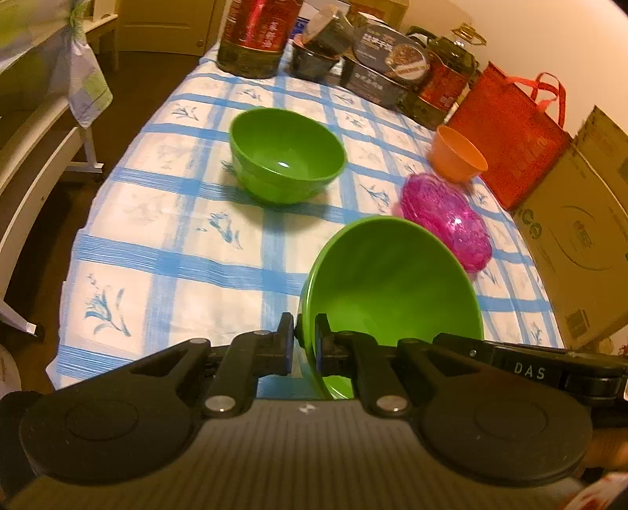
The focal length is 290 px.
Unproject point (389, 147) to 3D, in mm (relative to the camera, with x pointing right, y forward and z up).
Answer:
(175, 573, 212)

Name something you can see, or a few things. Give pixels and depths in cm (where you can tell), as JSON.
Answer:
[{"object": "cardboard box", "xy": [580, 243]}, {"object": "blue-checked tablecloth", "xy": [165, 243], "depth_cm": 28.2}, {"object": "red bag", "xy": [510, 130], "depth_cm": 57.5}, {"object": "orange bowl", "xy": [457, 153]}, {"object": "smaller green bowl", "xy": [286, 155], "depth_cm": 39.9}]

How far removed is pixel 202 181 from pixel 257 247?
117 millimetres

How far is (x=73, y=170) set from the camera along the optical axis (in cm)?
76.6

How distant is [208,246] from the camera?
30.0 cm

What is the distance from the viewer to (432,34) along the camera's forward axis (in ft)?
4.654

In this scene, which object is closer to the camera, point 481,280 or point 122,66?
point 481,280

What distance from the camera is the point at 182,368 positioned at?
72 millimetres

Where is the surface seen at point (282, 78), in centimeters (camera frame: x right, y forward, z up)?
(-5.8, 62.6, 41.5)

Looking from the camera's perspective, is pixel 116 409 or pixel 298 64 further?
pixel 298 64

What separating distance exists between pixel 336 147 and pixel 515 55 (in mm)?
1720

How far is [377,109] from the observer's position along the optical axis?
27.00 inches

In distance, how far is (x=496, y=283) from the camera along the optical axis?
17.37 inches

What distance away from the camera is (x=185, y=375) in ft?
0.228

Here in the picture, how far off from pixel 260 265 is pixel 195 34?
6.383ft

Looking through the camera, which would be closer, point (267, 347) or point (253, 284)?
point (267, 347)

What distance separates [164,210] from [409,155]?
0.504m

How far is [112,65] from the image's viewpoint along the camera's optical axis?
46.60 inches
